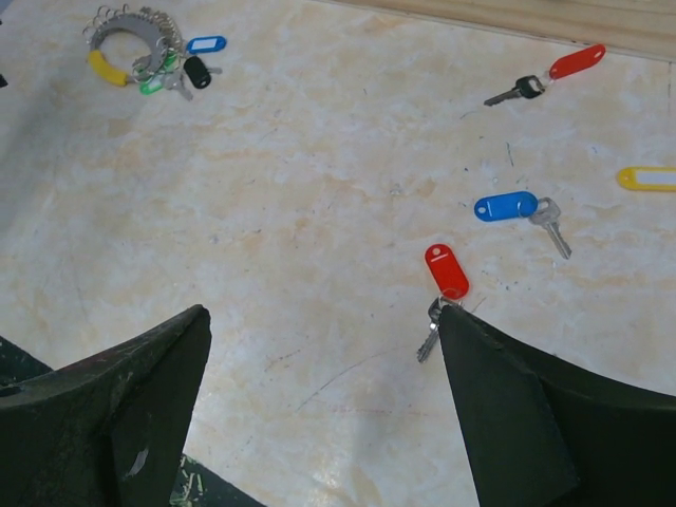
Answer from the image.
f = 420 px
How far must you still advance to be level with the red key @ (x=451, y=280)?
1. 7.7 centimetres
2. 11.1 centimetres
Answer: 2. 11.1 centimetres
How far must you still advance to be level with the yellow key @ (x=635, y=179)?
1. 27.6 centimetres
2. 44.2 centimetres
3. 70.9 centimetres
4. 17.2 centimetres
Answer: 4. 17.2 centimetres
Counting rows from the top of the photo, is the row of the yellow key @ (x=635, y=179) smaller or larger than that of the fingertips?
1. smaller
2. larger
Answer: 1. smaller
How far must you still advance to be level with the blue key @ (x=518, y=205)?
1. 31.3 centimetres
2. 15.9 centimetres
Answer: 2. 15.9 centimetres
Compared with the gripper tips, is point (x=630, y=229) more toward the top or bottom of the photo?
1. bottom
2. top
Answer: 2. top
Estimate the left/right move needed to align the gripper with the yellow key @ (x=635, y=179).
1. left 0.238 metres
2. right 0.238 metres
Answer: 2. right 0.238 metres
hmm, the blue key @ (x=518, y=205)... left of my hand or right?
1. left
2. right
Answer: 2. right
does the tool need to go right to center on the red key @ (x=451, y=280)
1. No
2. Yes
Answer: 2. Yes
